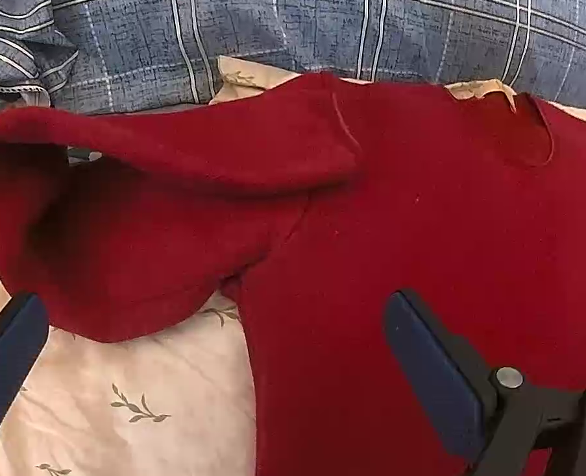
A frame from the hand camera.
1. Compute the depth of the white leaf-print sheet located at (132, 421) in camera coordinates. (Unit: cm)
Its depth is about 13.4 centimeters.
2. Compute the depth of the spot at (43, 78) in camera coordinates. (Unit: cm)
Its depth is about 24.4 centimeters.
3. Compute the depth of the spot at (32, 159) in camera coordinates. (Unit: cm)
Its depth is about 15.2 centimeters.
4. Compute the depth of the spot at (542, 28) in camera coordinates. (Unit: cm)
Its depth is about 27.6 centimeters.
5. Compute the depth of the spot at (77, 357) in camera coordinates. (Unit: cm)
Its depth is about 14.9 centimeters.
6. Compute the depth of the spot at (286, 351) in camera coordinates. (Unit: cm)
Its depth is about 14.6 centimeters.
